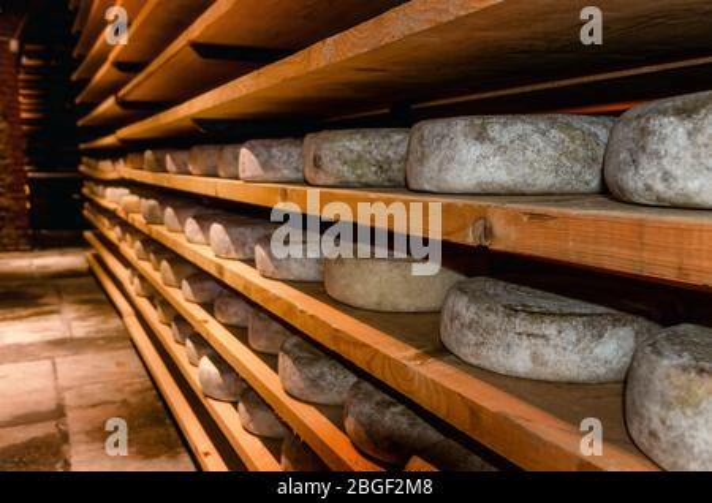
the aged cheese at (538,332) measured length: 0.28 metres
